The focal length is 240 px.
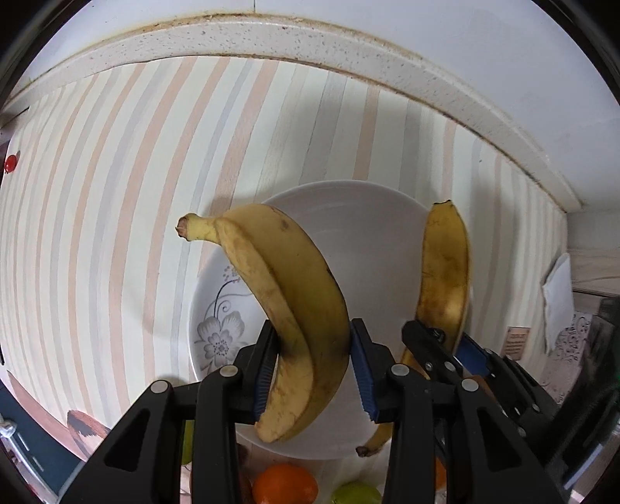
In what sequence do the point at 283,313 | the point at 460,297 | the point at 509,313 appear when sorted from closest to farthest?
the point at 283,313
the point at 460,297
the point at 509,313

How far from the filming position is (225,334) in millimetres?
142

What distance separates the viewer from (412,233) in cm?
15.5

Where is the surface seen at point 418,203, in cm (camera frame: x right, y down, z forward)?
(7.0, -3.9, 14.1)

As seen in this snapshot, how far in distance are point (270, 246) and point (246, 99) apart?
5.53 inches

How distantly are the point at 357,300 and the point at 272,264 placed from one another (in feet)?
0.311

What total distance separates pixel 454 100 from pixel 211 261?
0.804ft

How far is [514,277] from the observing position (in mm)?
199

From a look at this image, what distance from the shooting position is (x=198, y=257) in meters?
0.151

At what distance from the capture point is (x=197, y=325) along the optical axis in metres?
0.126

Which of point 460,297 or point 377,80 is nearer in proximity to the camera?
point 460,297

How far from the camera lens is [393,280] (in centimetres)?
16.8

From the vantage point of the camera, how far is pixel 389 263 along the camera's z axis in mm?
166

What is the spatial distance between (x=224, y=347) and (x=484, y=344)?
253 mm

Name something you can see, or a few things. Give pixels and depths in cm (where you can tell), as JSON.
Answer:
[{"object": "yellow banana", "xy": [286, 294], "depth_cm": 8.8}, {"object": "striped cloth", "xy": [116, 193], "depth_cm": 13.6}, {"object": "white flowered plate", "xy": [217, 310], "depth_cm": 13.6}, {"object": "speckled backsplash ledge", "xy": [271, 35]}]

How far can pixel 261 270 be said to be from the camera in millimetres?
88

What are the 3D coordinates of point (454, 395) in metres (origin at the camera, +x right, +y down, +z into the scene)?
(0.051, 0.047, 0.064)

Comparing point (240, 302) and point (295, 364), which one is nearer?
point (295, 364)
